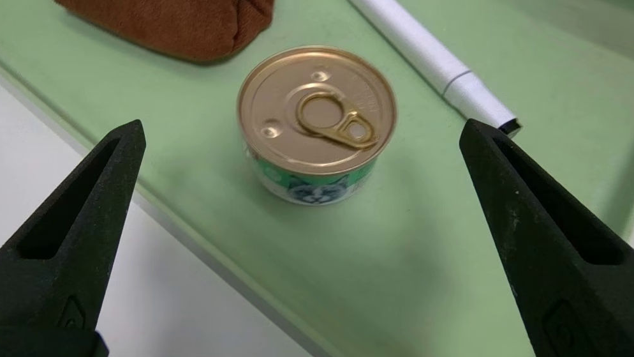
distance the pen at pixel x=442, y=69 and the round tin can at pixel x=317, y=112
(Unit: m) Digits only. 0.08
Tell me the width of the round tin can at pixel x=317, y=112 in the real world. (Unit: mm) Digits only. 65
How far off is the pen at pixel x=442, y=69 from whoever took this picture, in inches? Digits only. 8
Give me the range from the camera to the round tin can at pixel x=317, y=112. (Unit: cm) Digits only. 17
